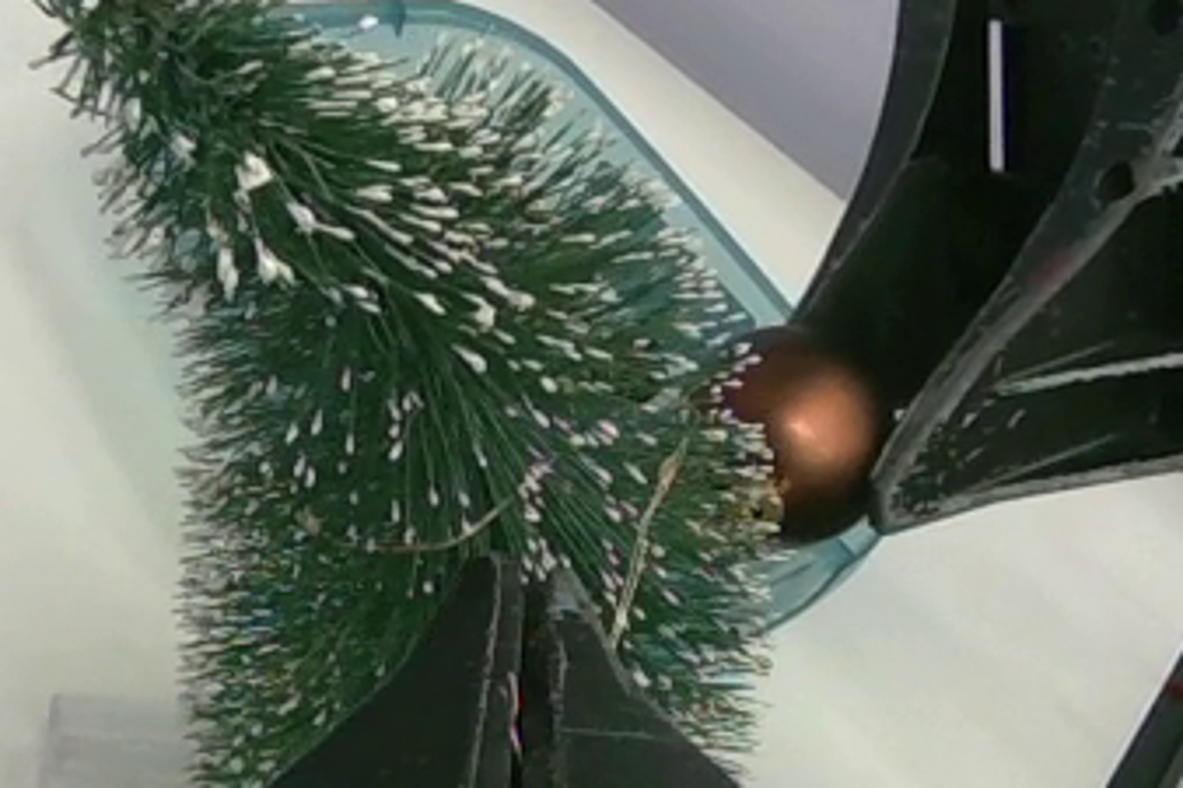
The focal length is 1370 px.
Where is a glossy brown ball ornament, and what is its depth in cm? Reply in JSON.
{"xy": [820, 415], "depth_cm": 26.8}
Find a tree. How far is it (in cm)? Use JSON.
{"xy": [456, 334], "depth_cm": 14.8}
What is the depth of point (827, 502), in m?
0.272
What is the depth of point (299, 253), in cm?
13.4
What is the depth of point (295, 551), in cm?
17.5
